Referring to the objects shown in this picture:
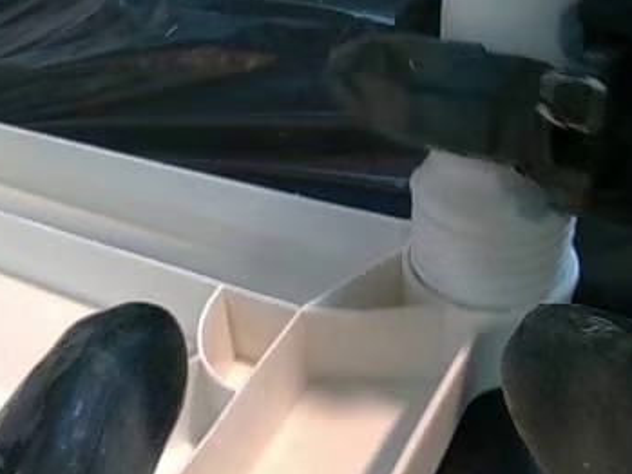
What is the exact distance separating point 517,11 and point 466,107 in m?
0.03

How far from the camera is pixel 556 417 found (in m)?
0.09

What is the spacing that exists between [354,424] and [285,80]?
216 mm

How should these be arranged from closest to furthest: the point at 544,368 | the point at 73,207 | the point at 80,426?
1. the point at 80,426
2. the point at 544,368
3. the point at 73,207

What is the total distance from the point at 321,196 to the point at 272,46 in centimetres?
14.5

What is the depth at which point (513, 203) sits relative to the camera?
7.56 inches

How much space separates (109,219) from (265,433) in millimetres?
137

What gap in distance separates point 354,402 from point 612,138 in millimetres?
104

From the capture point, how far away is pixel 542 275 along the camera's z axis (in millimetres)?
209

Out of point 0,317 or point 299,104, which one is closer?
point 0,317

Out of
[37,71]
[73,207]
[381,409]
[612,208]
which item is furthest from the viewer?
[37,71]

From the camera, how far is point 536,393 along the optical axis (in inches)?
3.66

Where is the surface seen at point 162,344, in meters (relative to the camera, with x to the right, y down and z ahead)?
(-0.019, 0.013, 0.091)

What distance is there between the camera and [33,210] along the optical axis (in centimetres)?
31.7

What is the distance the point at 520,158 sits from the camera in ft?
0.54

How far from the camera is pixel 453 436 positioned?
7.99 inches

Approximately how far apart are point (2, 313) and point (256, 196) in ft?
0.33

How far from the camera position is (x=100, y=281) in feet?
0.82

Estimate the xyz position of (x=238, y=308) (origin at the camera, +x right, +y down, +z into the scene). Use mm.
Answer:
(-24, 22, 224)

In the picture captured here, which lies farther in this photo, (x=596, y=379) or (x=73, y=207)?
(x=73, y=207)

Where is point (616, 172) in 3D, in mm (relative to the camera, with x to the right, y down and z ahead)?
(62, -13, 155)

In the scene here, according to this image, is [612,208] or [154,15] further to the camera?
[154,15]

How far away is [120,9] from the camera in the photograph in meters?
0.48
